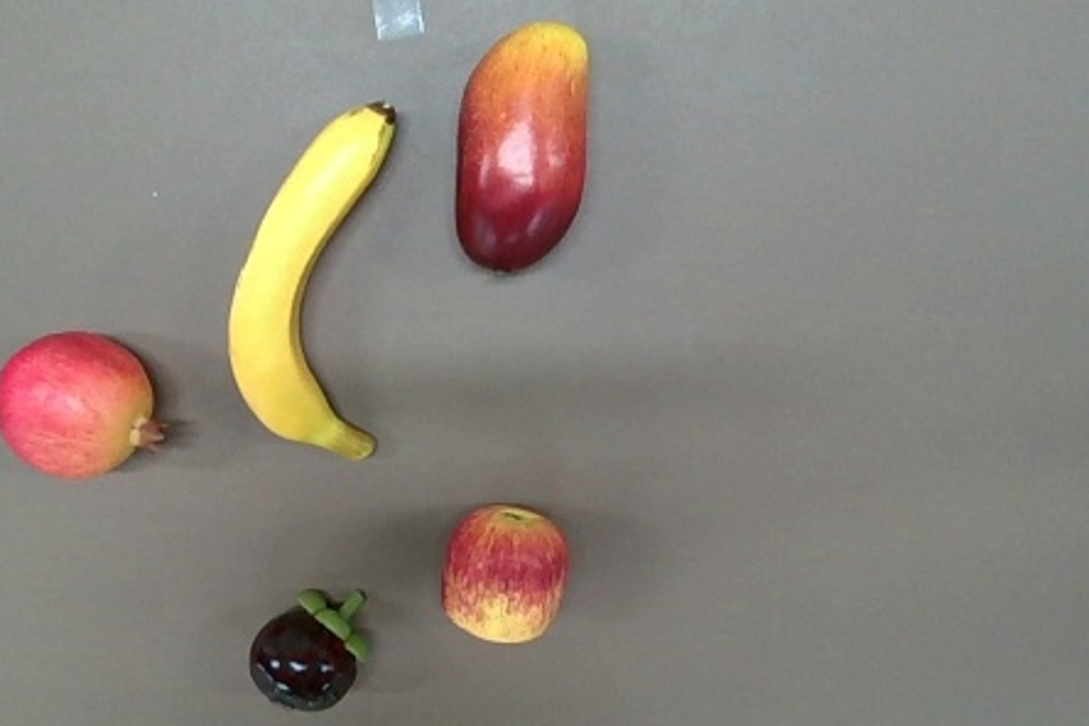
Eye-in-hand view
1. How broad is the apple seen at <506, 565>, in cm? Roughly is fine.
6 centimetres
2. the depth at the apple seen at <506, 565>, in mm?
497 millimetres
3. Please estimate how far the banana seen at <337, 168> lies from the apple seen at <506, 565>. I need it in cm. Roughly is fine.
22 centimetres
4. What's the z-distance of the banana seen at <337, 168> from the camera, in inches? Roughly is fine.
19 inches
